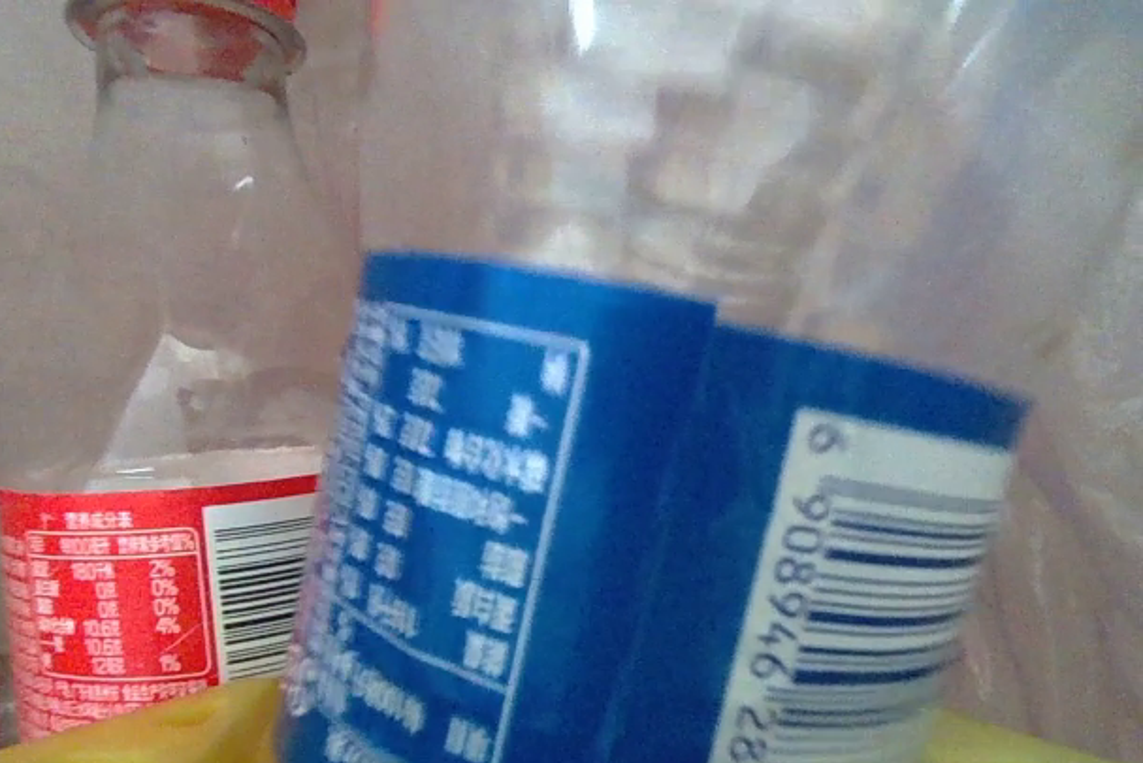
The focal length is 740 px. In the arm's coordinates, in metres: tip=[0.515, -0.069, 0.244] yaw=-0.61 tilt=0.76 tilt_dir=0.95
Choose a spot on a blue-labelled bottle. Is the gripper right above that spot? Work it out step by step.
Blue-labelled bottle: at (560, 564)
Spot straight below the gripper: (547, 716)
Error right in the image ≈ 0.000 m
Error up in the image ≈ 0.012 m
Image right, in the arm's axes = (cos(yaw), sin(yaw)) = (cos(-0.61), sin(-0.61)) = (0.820, -0.573)
Image up, in the arm's axes = (-sin(yaw), cos(yaw)) = (0.573, 0.820)
Move = error right · image right + error up · image up = 0.000 · (0.820, -0.573) + 0.012 · (0.573, 0.820) = (0.007, 0.010) m
Target = tip + move = (0.515, -0.069) + (0.007, 0.010) = (0.522, -0.059) m
Length of the move = √(0.007² + 0.010²) = 0.012 m
Lined up (within 0.02 m)? 0.012 < 0.02, so yes
